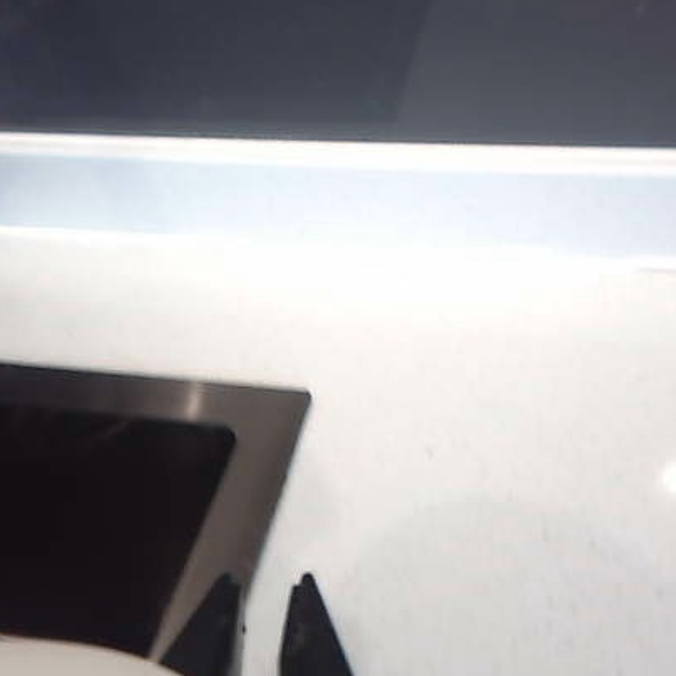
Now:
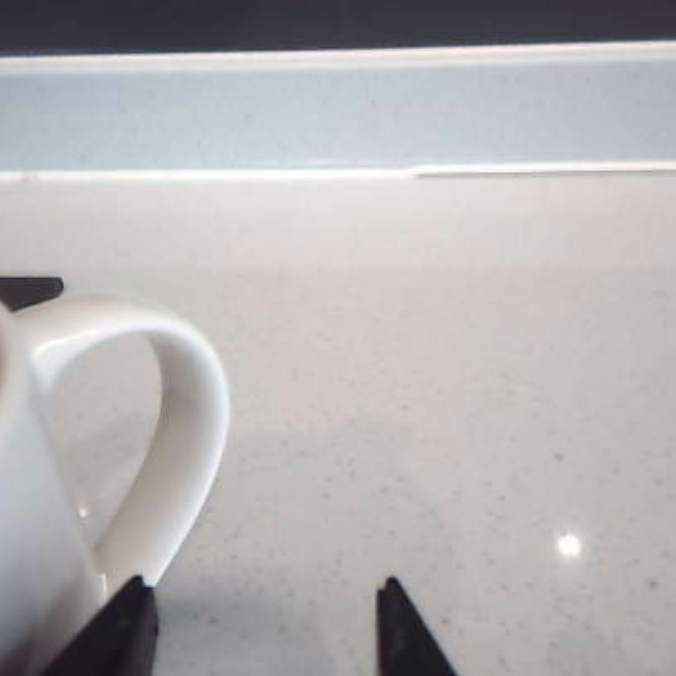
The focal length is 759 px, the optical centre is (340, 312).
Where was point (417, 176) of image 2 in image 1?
[639, 269]
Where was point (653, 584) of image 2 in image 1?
out of view
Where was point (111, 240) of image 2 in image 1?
[343, 338]
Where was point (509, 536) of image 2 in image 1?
out of view
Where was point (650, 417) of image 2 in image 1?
out of view
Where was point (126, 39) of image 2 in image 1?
[351, 128]
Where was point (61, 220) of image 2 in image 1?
[291, 306]
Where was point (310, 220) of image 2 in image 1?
[531, 323]
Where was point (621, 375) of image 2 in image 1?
out of view
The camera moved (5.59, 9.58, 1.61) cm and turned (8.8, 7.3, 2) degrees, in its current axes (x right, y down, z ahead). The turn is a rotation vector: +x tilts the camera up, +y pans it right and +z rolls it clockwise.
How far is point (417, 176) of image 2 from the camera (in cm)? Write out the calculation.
Match in image 1: (639, 269)
Lens distortion: small
With the camera's turn undone = (639, 269) rotated by (-8.8, -7.3, -2) degrees = (533, 377)
Disparity in y = 377 - 176 = 201 px
Pixels from centre = 377 - 312 = 65 px
Depth = (focal length * move down - pixels from centre * move ahead) / disparity = (759 * 9.58 - 65 * 1.61) / 201 = (7271.22 - 104.65) / 201 = 7166.57 / 201 = 35.7 cm
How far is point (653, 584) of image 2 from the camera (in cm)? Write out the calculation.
Match in image 1: out of view, so can't triangulate
Depth: about 16.7 cm
